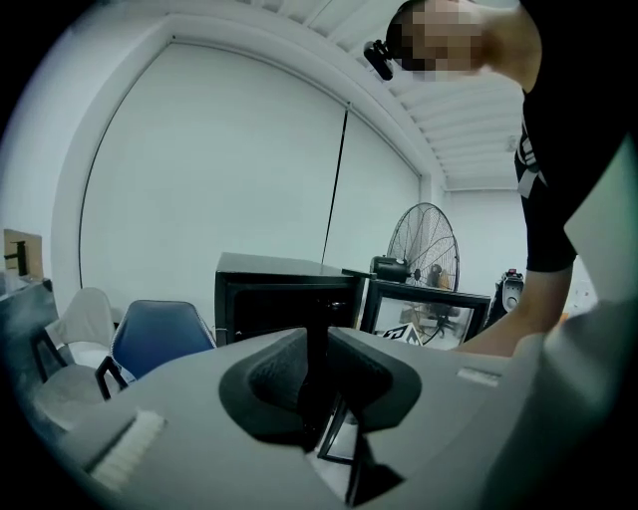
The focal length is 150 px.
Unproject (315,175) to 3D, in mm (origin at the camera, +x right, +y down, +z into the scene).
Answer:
(-31, -595, 1059)

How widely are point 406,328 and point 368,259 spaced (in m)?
1.332

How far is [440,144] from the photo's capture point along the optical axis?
1590 millimetres

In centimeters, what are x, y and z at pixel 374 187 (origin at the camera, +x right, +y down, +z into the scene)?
(57.2, -70.0, 145.0)

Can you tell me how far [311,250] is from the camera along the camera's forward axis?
112.3cm

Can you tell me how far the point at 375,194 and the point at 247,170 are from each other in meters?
1.232

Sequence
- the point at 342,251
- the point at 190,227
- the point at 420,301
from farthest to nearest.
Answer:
1. the point at 342,251
2. the point at 190,227
3. the point at 420,301

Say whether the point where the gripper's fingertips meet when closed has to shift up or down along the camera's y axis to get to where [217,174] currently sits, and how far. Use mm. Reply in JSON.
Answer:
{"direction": "up", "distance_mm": 508}

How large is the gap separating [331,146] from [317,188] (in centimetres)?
42.1

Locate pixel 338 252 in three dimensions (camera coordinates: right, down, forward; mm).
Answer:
(161, -16, 1282)

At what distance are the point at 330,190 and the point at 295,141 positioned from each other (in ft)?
1.490

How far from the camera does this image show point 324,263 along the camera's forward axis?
121.2cm

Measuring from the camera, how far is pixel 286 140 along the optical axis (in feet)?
2.923

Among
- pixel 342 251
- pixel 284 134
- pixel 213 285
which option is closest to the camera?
pixel 213 285

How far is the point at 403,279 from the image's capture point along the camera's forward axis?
71.7 centimetres

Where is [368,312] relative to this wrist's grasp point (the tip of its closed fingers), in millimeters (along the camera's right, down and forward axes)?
(121, 100, 263)

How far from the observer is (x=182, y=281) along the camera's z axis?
0.665 meters

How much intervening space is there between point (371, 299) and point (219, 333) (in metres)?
0.348

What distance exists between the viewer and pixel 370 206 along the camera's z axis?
1.445m

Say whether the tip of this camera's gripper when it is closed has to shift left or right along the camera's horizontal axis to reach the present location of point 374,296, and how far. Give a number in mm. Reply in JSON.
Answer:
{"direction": "right", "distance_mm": 133}

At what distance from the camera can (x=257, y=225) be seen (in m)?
0.881

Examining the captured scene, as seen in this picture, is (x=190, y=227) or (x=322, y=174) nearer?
(x=190, y=227)

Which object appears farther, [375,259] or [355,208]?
[355,208]

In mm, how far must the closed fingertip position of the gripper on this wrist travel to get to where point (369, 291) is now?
292

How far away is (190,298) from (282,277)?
31.99 inches

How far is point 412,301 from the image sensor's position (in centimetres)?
35.5
